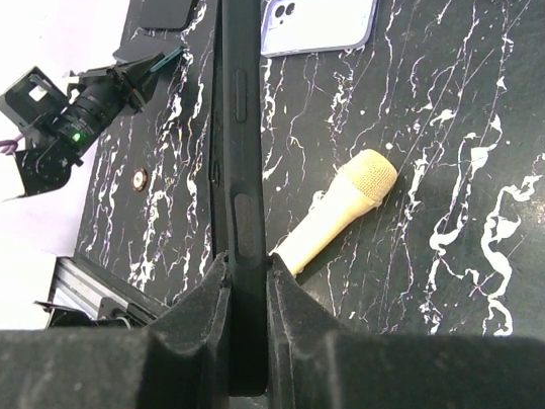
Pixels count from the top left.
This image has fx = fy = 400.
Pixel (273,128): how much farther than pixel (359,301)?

Pixel (273,128) is farther by 0.101 m.

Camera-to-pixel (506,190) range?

Approximately 0.318 m.

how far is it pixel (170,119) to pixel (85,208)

Just about 0.289 m.

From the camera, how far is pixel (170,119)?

0.621 m, roughly.

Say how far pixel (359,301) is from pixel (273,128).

Estimated: 0.226 m.

